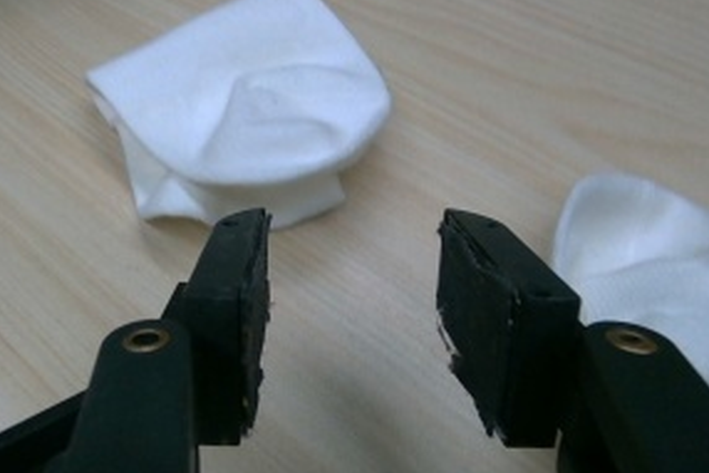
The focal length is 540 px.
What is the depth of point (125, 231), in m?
0.16
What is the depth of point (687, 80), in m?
0.20
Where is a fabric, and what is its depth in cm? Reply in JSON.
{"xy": [244, 102], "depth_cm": 15.4}
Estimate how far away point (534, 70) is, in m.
0.20
